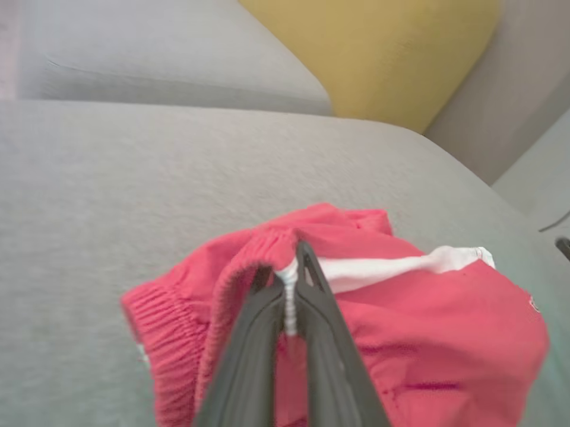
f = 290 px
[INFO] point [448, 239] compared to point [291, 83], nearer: point [448, 239]
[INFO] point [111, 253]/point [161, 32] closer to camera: point [111, 253]
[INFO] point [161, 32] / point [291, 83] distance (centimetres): 25.1
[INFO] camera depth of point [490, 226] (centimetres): 39.3
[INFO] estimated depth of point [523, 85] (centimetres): 67.0
